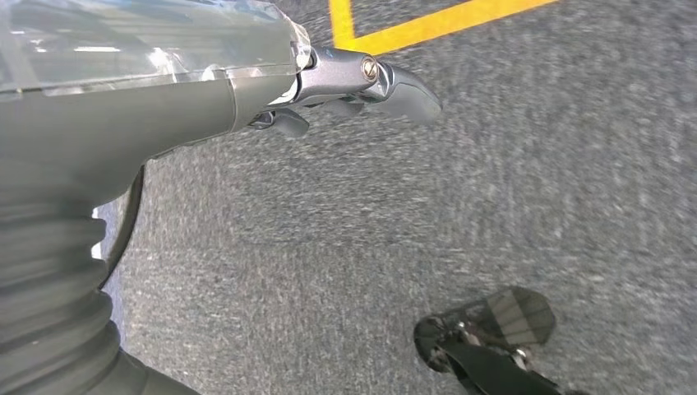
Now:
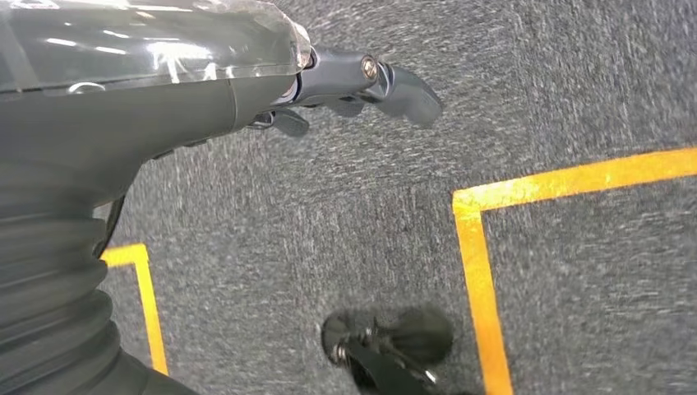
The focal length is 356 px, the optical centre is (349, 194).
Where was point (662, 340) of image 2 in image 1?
out of view
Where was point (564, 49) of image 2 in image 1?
out of view
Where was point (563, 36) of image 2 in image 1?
out of view
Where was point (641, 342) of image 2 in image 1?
out of view
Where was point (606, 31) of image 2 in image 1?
out of view
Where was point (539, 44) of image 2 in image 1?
out of view
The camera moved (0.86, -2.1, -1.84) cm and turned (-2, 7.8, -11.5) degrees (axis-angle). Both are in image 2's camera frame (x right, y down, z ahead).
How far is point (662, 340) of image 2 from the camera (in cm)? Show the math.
In image 1: out of view, so can't triangulate
Estimated depth ≈ 27.6 cm
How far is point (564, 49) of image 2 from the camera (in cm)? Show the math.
In image 1: out of view, so can't triangulate
Estimated depth ≈ 30.0 cm
